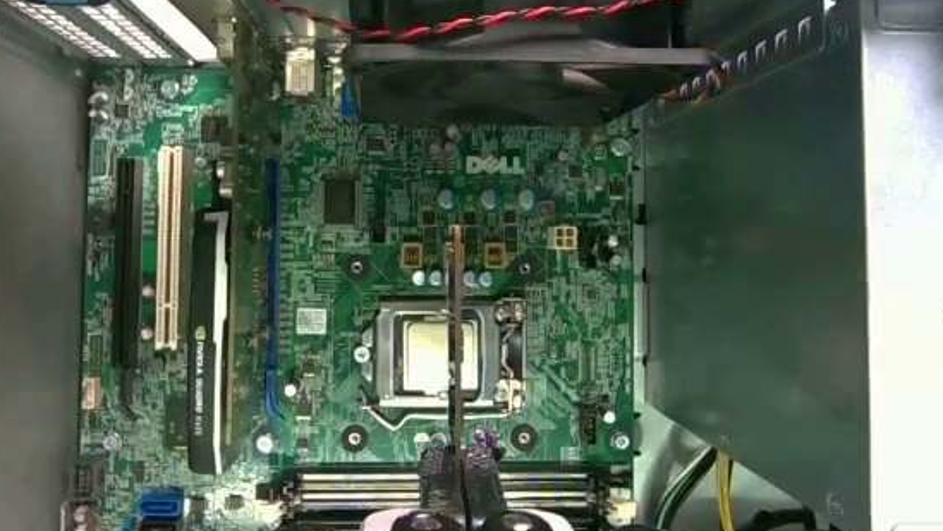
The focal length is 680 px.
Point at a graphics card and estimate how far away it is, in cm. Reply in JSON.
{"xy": [210, 322], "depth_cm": 23.0}
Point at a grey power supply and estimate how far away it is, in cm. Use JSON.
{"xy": [761, 286], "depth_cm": 21.6}
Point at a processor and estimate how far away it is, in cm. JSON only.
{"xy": [421, 354], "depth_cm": 29.6}
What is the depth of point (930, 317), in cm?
16.7
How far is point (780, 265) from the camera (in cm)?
20.5
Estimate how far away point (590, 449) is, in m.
0.303
